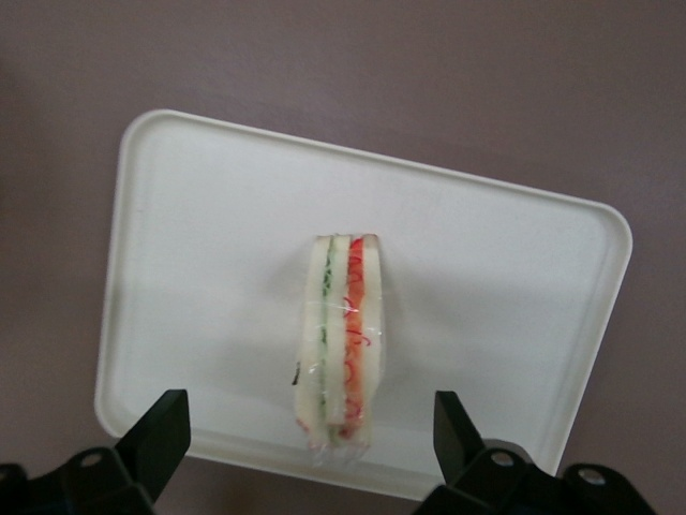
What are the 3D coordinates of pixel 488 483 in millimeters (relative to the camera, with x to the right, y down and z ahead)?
(33, 50, 95)

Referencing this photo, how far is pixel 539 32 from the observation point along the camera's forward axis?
284 mm

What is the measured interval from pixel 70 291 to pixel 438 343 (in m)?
0.292

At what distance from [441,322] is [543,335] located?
0.266 feet

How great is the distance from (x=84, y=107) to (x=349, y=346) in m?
0.256

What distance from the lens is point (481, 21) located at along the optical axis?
0.284m

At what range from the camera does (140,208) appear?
12.18 inches

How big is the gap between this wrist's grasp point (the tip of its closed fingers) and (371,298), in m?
0.120

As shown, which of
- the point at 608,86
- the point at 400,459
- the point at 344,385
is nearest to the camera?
the point at 344,385

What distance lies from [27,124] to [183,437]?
288 millimetres

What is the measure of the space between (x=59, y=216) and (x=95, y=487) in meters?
0.286

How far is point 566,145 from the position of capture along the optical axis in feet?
0.973

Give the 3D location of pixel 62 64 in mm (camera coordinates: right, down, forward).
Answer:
(-202, -141, 295)

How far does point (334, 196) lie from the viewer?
305 millimetres

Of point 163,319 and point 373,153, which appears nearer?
point 373,153

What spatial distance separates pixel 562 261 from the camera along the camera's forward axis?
0.311 meters

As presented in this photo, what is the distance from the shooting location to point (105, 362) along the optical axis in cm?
33.0

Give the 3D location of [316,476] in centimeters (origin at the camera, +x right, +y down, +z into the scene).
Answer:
(-2.5, 17.9, 34.7)

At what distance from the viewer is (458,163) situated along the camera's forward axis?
0.985 feet

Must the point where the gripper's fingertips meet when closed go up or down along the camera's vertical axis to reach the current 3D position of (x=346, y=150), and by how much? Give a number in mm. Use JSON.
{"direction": "up", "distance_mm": 133}

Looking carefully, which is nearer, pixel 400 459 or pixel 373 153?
pixel 373 153

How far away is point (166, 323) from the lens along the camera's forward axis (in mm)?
325

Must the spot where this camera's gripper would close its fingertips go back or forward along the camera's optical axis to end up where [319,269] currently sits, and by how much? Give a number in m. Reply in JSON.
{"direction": "forward", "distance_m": 0.128}

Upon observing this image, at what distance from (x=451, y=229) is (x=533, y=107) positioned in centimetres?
10.2

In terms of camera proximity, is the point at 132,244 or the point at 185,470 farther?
the point at 185,470

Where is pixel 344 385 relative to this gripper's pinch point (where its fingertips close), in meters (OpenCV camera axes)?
(0.011, 0.024, 0.095)

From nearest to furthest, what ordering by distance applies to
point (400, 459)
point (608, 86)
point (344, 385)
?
1. point (344, 385)
2. point (608, 86)
3. point (400, 459)
